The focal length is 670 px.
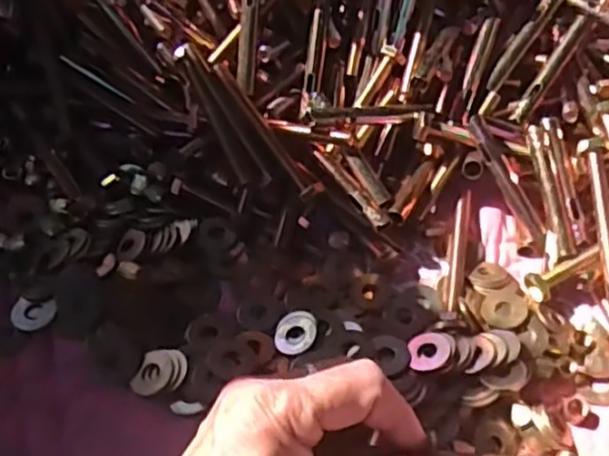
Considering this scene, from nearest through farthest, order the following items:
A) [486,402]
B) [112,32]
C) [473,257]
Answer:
[486,402], [473,257], [112,32]

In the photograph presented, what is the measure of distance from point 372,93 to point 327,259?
4.55 inches

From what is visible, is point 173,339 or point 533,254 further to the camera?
point 533,254

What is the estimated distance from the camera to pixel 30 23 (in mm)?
448

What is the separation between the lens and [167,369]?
355mm

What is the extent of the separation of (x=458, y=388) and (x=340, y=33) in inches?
9.68

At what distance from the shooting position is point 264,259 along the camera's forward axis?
0.407m

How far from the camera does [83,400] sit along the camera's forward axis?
13.68 inches

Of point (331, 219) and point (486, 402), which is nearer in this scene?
point (486, 402)

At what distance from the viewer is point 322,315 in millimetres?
378

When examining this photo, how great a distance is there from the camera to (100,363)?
0.359 m

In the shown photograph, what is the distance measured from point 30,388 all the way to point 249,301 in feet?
0.407

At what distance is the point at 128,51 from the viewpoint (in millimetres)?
459

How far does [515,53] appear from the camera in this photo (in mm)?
439

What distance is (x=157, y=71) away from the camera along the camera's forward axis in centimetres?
46.6

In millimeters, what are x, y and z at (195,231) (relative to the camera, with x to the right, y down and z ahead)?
(-67, 2, 412)

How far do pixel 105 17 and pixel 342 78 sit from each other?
164 millimetres

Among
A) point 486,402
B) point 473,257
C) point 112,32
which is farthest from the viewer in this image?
point 112,32

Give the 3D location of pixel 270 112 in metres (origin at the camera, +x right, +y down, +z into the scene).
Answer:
(-0.021, -0.073, 0.428)

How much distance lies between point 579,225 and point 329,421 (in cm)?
23.3

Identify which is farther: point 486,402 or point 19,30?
point 19,30

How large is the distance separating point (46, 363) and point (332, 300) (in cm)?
15.9

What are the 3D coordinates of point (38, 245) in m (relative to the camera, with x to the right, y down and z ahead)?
(-0.156, 0.010, 0.395)
